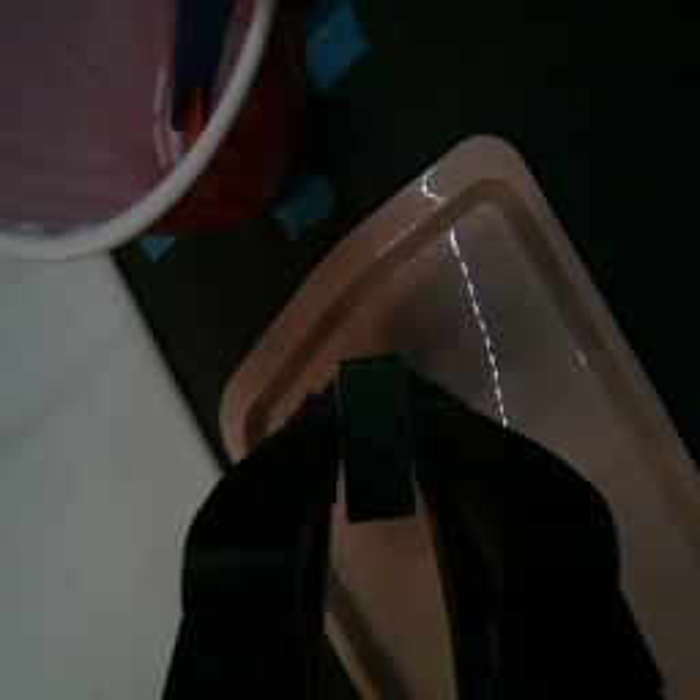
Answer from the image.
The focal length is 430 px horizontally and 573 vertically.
Guess how far the spot at pixel [504, 214] is from the lens.
Options: 162 millimetres | 103 millimetres
=> 162 millimetres
Tell me how far into the scene the spot at pixel [66, 427] sits, measured from the camera.
Options: 190 millimetres | 90 millimetres
=> 190 millimetres
distance from the spot at pixel [397, 414] to the spot at pixel [179, 438]?
Options: 108 millimetres | 173 millimetres | 68 millimetres
=> 108 millimetres
Which is farther from the spot the photo was taken from, the spot at pixel [430, 660] or the spot at pixel [397, 414]?
Options: the spot at pixel [397, 414] | the spot at pixel [430, 660]
=> the spot at pixel [430, 660]
Roughly how far is the spot at pixel [430, 660] from the spot at pixel [638, 600] in the actual scene?
Options: 84 millimetres | 54 millimetres
=> 84 millimetres
How far is the spot at pixel [66, 427] to the spot at pixel [559, 392]?
Options: 211 millimetres | 375 millimetres
=> 211 millimetres
What distance is the spot at pixel [638, 600] from the camera at?
Options: 351 millimetres | 166 millimetres
=> 166 millimetres
